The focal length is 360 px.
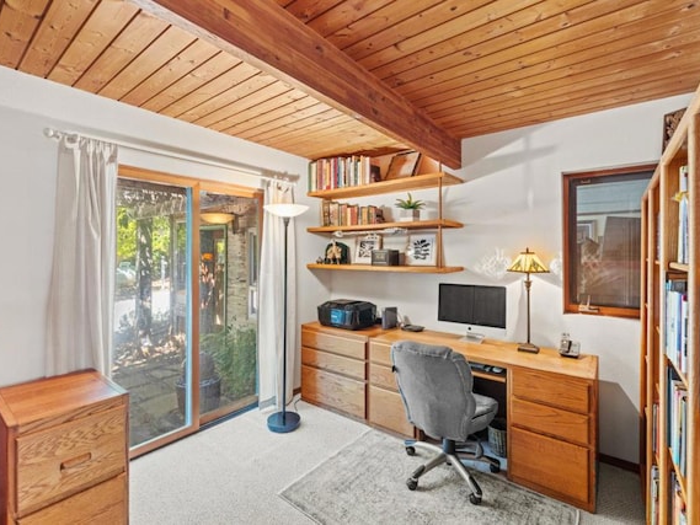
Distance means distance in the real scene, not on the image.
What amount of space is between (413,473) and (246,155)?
2.75 m

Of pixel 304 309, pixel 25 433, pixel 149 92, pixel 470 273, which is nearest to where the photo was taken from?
pixel 25 433

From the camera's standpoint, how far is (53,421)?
1530 millimetres

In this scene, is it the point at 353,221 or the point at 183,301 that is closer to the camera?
the point at 183,301

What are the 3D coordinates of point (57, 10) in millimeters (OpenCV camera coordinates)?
(-1196, -1029, 1415)

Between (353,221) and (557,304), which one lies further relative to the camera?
(353,221)

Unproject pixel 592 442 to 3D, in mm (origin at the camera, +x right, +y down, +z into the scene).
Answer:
(1341, 997, 2038)

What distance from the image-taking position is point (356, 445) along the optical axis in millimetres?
2654

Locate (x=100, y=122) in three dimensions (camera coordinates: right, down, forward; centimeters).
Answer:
(-158, -89, 220)

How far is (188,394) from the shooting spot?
2793mm

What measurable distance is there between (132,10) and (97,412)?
1.77 metres

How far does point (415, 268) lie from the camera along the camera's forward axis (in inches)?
117

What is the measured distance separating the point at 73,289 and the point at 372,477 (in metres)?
2.16

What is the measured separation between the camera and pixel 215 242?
3.01 metres

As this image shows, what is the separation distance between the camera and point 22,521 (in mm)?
1435

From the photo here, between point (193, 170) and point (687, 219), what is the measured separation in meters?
2.80

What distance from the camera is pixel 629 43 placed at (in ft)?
5.56

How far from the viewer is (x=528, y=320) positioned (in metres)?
2.68

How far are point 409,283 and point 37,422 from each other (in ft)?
8.89

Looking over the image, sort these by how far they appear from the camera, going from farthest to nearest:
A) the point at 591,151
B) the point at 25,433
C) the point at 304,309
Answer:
the point at 304,309 > the point at 591,151 > the point at 25,433

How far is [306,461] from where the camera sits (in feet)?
8.02

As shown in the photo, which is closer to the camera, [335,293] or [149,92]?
[149,92]

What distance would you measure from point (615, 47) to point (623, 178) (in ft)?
3.76
